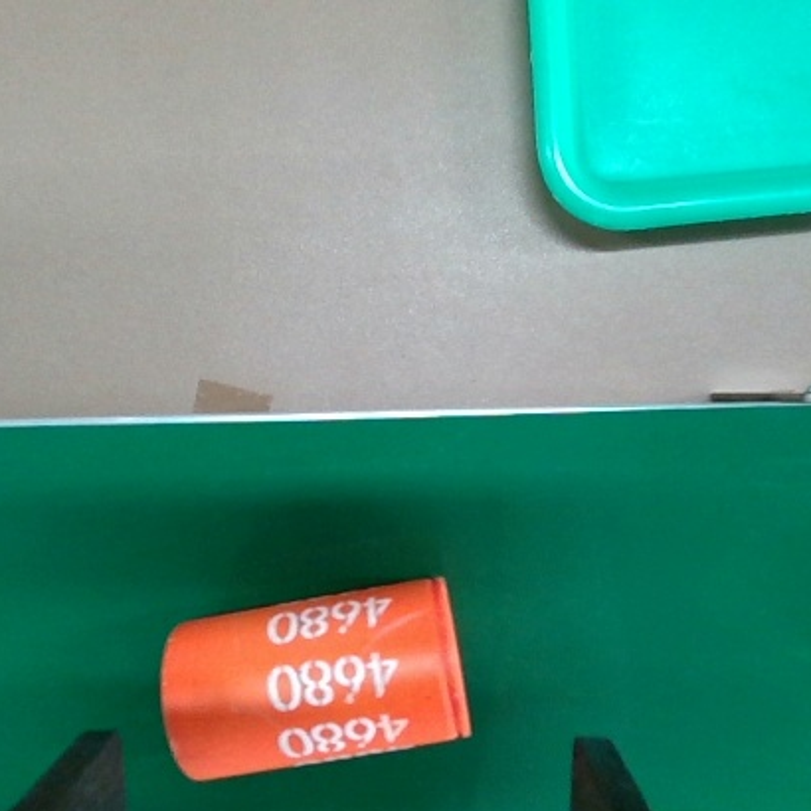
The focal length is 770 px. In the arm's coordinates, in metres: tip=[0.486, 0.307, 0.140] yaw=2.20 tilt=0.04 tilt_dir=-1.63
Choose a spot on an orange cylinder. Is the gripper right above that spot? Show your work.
Orange cylinder: at (315, 681)
Going straight down, the gripper lands at: (365, 698)
Error right in the picture ≈ -0.012 m
Error up in the picture ≈ 0.004 m
Picture right, in the arm's axes = (cos(yaw), sin(yaw)) = (cos(2.20), sin(2.20)) = (-0.589, 0.808)
Picture up, in the arm's axes = (-sin(yaw), cos(yaw)) = (-0.808, -0.589)
Move = error right * picture right + error up * picture up = -0.012 * (-0.589, 0.808) + 0.004 * (-0.808, -0.589) = (0.004, -0.012) m
Target = tip + move = (0.486, 0.307) + (0.004, -0.012) = (0.490, 0.295) m
Length of the move = sqrt(0.004^2 + (-0.012)^2) = 0.013 m
Lined up (within 0.02 m)? 0.013 < 0.02, so yes
